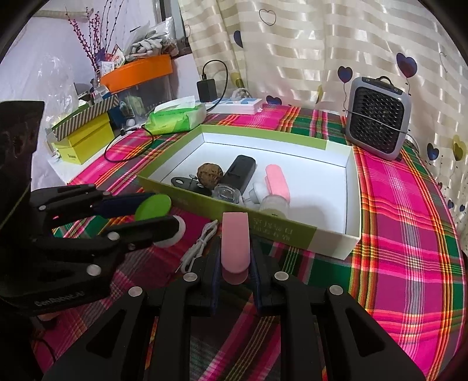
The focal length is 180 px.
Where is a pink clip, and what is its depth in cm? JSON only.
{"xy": [235, 244], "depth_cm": 10.7}
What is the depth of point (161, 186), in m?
0.184
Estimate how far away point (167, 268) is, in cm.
14.6
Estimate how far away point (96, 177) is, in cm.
29.0
